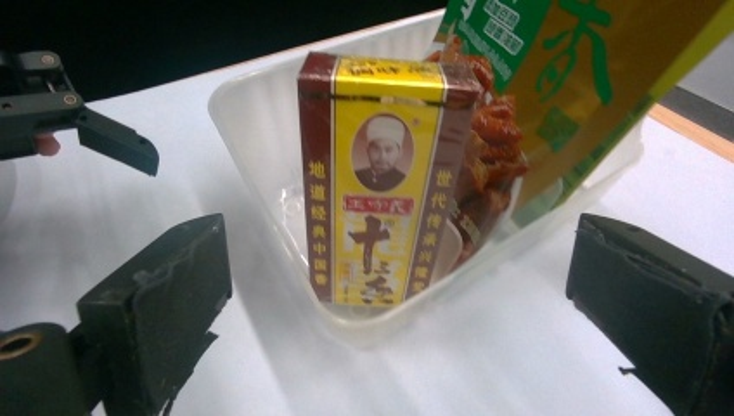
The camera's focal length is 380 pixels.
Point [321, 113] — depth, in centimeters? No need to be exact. about 13 centimeters
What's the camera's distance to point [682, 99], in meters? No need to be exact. about 1.37 meters
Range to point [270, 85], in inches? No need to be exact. about 9 inches
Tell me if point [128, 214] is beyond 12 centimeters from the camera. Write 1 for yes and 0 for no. 1
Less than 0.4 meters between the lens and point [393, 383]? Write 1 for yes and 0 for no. 1
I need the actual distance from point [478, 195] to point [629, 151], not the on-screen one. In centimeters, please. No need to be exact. about 13 centimeters
